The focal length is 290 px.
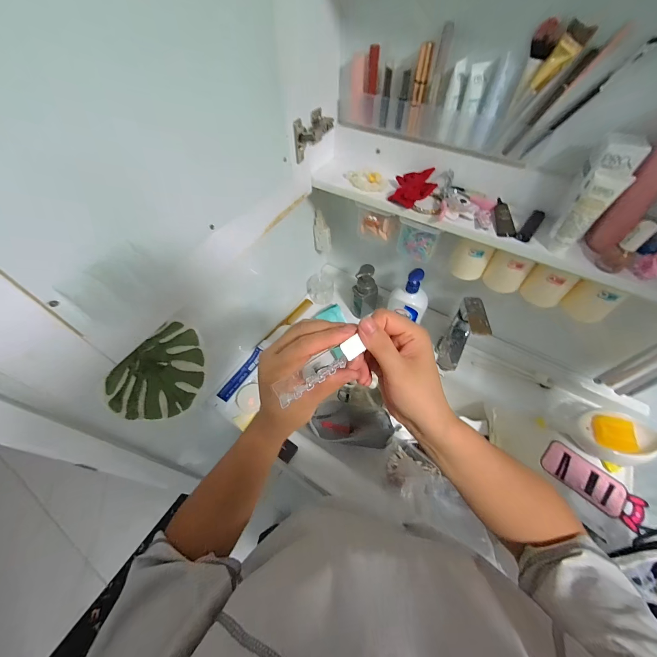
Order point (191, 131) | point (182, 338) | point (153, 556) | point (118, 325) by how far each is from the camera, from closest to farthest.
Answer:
point (153, 556)
point (118, 325)
point (191, 131)
point (182, 338)

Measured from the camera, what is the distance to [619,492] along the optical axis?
543mm

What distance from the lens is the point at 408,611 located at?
8.24 inches

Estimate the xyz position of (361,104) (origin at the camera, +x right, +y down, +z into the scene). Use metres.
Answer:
(0.055, -0.382, 0.489)

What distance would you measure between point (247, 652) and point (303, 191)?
0.58 m

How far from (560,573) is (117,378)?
1.698ft

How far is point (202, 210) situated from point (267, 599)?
0.45m

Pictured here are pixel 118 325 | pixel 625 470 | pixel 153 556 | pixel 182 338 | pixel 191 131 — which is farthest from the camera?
pixel 625 470

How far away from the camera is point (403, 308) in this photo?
0.68 metres

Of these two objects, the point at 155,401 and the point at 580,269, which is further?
the point at 155,401

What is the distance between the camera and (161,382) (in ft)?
1.55

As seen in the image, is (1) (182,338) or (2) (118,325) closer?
(2) (118,325)

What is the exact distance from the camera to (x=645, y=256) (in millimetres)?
376

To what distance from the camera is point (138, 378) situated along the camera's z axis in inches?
16.86

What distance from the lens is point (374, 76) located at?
17.89 inches

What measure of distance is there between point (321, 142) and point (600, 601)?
0.67 metres

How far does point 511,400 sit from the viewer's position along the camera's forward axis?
0.65 metres

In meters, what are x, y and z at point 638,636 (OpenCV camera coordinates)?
(0.212, 0.210, 0.197)

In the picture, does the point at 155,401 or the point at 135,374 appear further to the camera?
the point at 155,401

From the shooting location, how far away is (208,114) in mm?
406

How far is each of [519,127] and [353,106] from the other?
26.3 cm

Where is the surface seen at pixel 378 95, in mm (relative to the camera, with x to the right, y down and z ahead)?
(82, -381, 469)

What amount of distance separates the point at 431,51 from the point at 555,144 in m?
0.22
